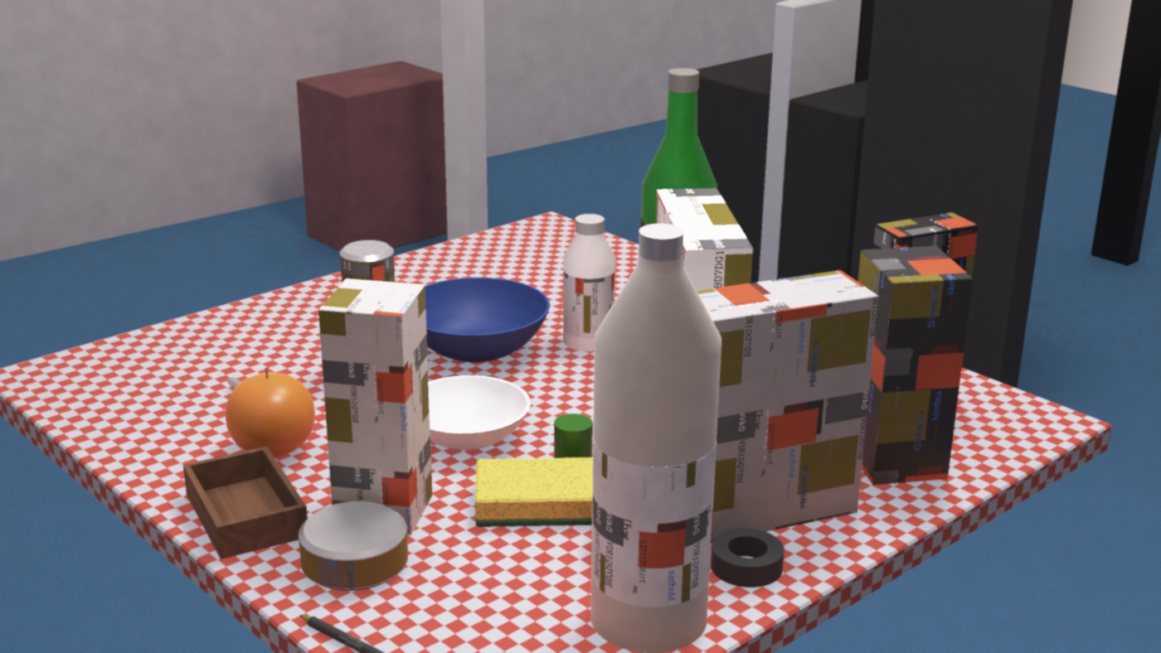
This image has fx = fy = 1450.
The distance between the lens and the spot at (395, 336) is 44.6in.
Seen from the camera, the bottle at (587, 282) lies at a depth of 59.5in.
The box at (790, 399) sits 46.1in from the camera.
The sponge at (533, 492) appears at a camera distance of 48.0in.
Along the camera's viewing axis, the can at (353, 545) is 44.3in out.
The distance between the camera and the spot at (294, 432) comes out to 51.1in.
In the comparison between the spot at (760, 442) and the spot at (677, 486), the closer to the camera is the spot at (677, 486).
